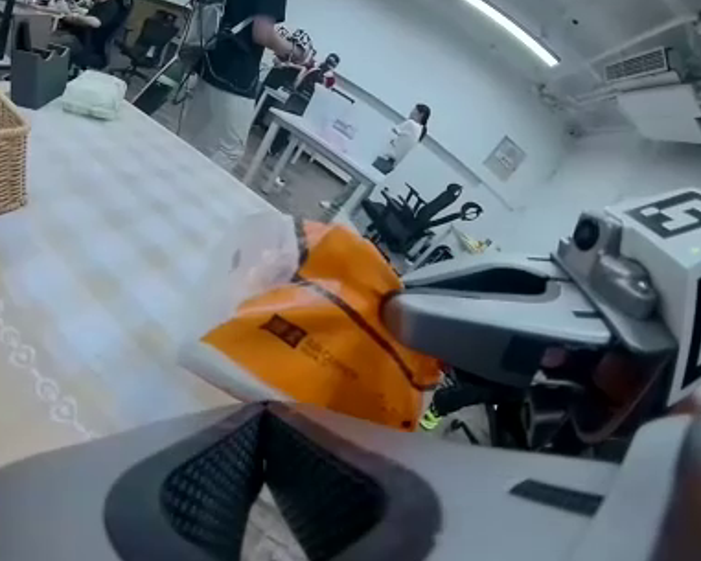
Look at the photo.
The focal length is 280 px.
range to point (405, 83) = 350.7 centimetres.
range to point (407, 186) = 386.1 centimetres.
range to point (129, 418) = 13.6 centimetres.
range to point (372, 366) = 14.3 centimetres.
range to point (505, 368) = 12.1 centimetres.
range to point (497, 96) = 349.9 centimetres.
